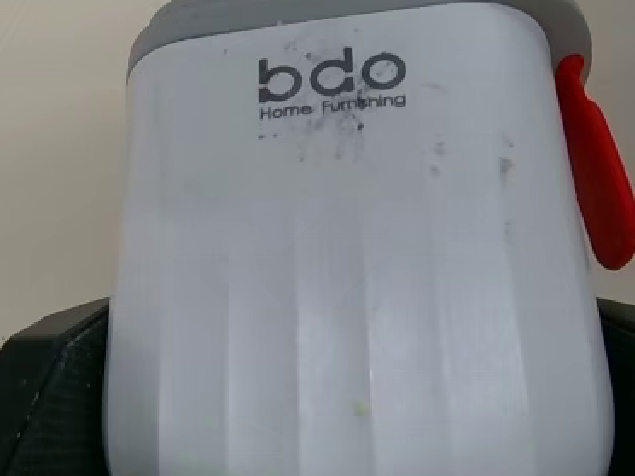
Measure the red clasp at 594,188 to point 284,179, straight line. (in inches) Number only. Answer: 1.7
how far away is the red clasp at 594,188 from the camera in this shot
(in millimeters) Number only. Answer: 95
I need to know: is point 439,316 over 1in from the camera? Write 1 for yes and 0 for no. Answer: 1
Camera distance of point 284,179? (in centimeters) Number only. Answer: 8.3
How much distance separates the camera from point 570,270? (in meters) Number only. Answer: 0.078
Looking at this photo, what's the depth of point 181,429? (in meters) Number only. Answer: 0.070
